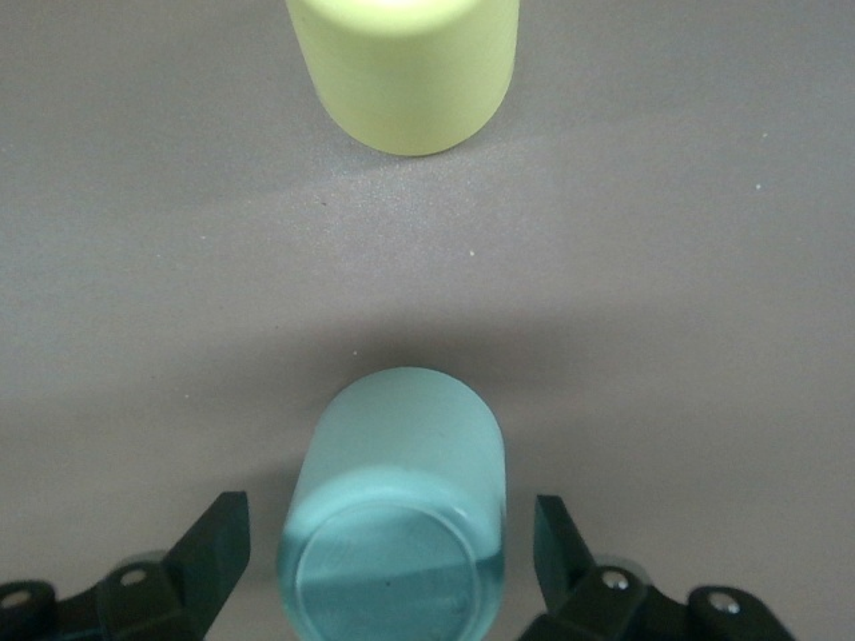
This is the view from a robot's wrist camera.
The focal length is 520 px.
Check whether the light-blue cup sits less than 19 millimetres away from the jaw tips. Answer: no
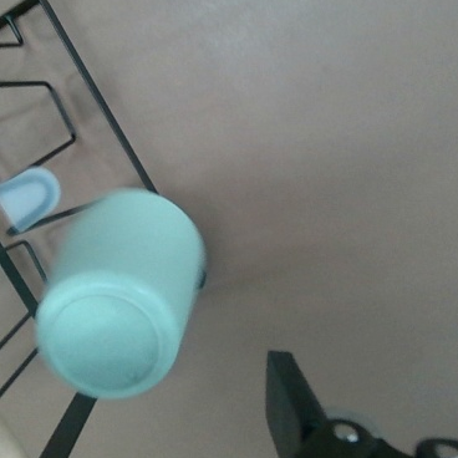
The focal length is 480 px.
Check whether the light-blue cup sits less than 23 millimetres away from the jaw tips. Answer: no
